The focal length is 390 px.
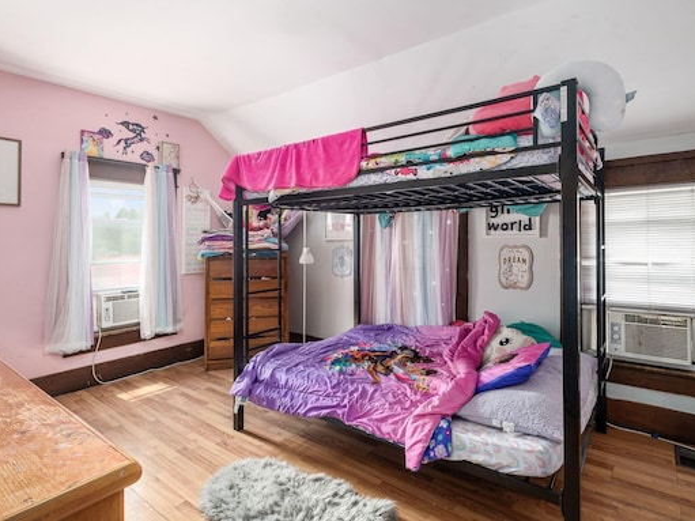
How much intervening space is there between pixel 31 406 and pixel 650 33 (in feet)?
9.77

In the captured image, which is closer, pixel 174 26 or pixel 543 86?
pixel 543 86

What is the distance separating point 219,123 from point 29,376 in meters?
2.87

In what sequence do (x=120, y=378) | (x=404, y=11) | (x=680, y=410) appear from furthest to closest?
1. (x=120, y=378)
2. (x=680, y=410)
3. (x=404, y=11)

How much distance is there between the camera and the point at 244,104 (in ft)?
12.0

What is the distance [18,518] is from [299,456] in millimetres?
1949

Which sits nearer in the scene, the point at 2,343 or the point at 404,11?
the point at 404,11

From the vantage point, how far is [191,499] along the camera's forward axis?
1966 millimetres

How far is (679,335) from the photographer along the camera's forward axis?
268 cm

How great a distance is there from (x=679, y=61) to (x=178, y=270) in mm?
4194

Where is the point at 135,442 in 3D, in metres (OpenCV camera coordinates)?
(-1.38, 1.19, 2.51)

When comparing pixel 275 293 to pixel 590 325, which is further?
pixel 275 293

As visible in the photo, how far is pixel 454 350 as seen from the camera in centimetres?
259

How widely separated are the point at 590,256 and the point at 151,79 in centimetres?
375

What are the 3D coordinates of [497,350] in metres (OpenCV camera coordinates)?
(0.94, 0.56, 2.44)

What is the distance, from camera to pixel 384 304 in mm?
3754

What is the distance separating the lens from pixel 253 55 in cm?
270

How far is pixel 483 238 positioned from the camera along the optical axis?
3.28 metres

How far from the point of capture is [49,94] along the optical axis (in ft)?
10.3

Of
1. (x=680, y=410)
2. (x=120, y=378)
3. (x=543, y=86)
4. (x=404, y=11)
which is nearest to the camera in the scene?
(x=543, y=86)

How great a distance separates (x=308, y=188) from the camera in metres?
2.33

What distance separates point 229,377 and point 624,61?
3849 mm

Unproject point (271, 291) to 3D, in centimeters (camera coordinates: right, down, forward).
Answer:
(-81, 33, 408)
